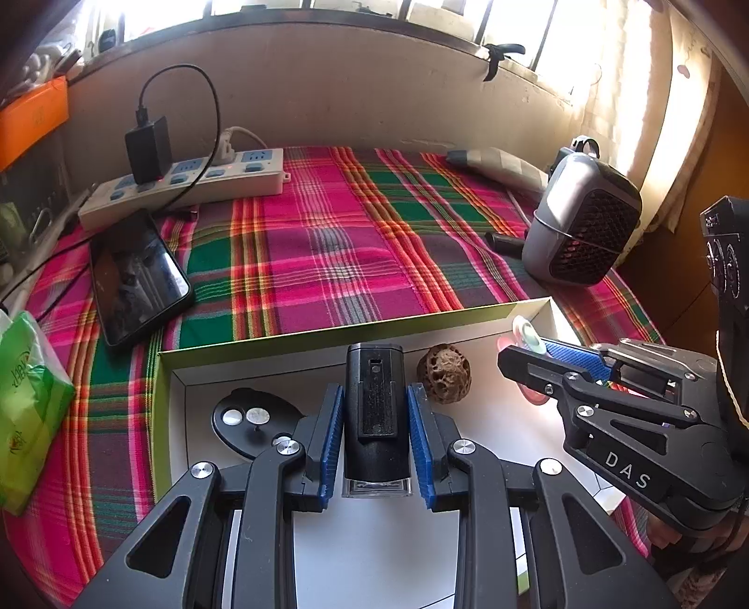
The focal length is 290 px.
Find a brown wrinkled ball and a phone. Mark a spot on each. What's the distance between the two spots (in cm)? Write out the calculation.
Brown wrinkled ball: at (443, 371), depth: about 14.0 cm
Phone: at (141, 288), depth: about 15.4 cm
Offset across the image: about 20.4 cm
Depth offset = 15.4 - 14.0 = 1.4 cm
Distance = sqrt(offset across the image^2 + depth offset^2) = sqrt(20.4^2 + 1.4^2) = 20.4 cm
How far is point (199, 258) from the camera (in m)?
0.190
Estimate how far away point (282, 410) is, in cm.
12.6
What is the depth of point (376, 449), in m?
0.097
